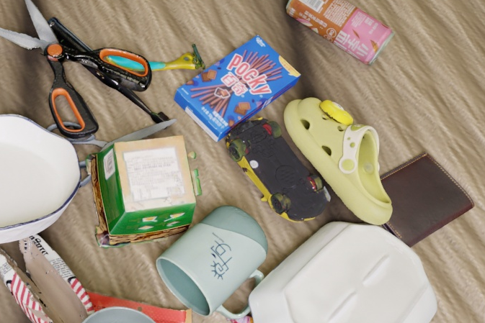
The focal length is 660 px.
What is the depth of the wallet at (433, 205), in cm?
84.4
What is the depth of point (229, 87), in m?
0.867
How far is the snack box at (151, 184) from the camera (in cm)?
74.2
